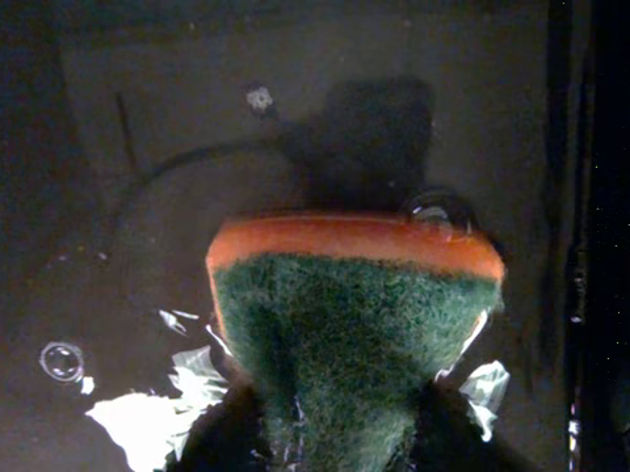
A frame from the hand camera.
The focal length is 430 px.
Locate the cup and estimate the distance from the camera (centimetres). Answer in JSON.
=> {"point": null, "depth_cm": null}
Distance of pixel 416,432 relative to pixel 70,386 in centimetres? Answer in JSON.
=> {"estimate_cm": 9.0}
